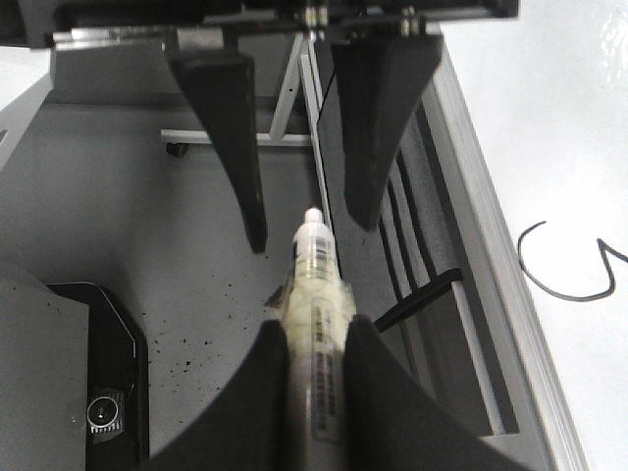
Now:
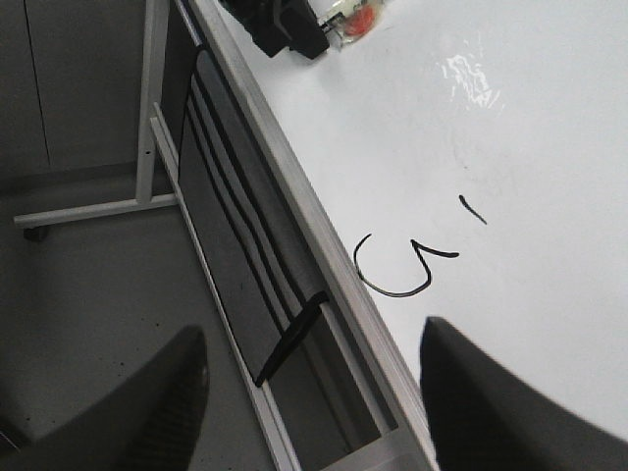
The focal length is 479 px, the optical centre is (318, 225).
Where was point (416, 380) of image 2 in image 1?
[566, 396]
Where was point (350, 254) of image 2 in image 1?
[514, 239]
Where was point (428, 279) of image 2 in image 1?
[609, 288]
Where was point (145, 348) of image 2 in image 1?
[252, 276]
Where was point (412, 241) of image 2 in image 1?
[599, 241]
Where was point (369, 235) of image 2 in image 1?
[543, 223]
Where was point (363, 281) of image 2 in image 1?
[523, 271]
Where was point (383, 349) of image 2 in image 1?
[532, 351]
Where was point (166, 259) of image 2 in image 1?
[285, 197]
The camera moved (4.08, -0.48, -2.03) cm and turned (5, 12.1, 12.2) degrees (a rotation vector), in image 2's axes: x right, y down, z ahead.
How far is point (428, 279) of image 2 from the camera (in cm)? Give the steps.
Same point in image 1: (609, 288)
Lens distortion: small
Without the rotation = (609, 288) rotated by (-5, -12.1, -12.2) degrees = (497, 275)
Disparity in x = 497 − 428 = 69 px
Pixels from centre = 497 − 318 = 179 px
Depth = (focal length × move right − pixels from centre × move ahead) ÷ disparity = (479 × 4.08 − 179 × (-2.03)) ÷ 69 = (1954.32 − (-363.37)) ÷ 69 = 2317.69 ÷ 69 = 33.6 cm
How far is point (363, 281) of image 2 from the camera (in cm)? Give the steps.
Same point in image 1: (523, 271)
Lens distortion: small
Without the rotation = (523, 271) rotated by (-5, -12.1, -12.2) degrees = (422, 277)
Disparity in x = 422 − 363 = 59 px
Pixels from centre = 422 − 318 = 104 px
Depth = (focal length × move right − pixels from centre × move ahead) ÷ disparity = (479 × 4.08 − 104 × (-2.03)) ÷ 59 = (1954.32 − (-211.12)) ÷ 59 = 2165.44 ÷ 59 = 36.7 cm
